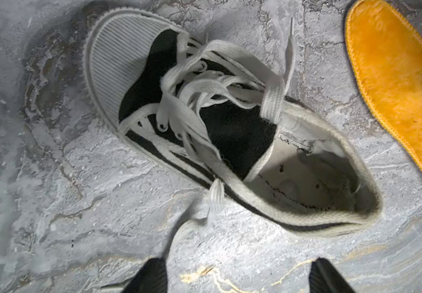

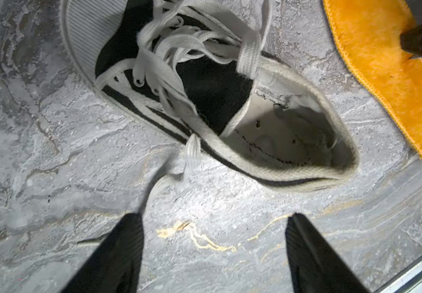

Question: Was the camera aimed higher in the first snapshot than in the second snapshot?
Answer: yes

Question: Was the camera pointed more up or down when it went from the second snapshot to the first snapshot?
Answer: up

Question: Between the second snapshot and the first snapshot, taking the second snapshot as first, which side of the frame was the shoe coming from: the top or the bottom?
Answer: the top

